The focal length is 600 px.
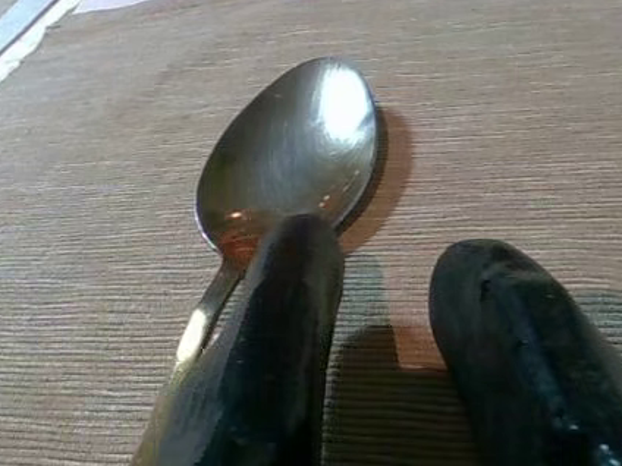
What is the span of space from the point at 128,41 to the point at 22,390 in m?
0.161

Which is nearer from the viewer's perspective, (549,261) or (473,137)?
(549,261)

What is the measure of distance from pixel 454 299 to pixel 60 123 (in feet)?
0.518

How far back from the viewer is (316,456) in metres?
0.078

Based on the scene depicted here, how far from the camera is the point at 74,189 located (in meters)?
0.170

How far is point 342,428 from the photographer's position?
0.322ft

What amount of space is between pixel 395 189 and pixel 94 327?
0.073 meters

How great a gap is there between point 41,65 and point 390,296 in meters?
0.197

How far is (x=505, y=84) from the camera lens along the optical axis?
15.5 centimetres

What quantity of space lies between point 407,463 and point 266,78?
0.438ft

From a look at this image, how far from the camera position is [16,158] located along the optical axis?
19.2 centimetres

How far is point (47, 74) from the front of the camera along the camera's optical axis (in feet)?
0.774

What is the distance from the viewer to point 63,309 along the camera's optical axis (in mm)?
136

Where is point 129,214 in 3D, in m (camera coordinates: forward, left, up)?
(0.155, 0.047, 0.005)

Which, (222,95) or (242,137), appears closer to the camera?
(242,137)

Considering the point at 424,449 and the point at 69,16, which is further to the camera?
the point at 69,16

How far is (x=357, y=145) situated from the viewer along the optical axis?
0.138 metres

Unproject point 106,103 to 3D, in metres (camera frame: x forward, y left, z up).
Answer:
(0.205, 0.070, 0.044)

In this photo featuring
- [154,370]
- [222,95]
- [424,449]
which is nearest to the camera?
[424,449]

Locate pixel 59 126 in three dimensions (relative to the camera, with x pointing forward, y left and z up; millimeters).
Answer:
(201, 84, 36)

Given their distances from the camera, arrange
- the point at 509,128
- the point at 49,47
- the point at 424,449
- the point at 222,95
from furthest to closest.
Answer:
the point at 49,47
the point at 222,95
the point at 509,128
the point at 424,449

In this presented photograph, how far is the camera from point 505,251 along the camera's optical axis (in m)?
0.097

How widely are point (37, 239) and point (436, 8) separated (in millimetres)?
143
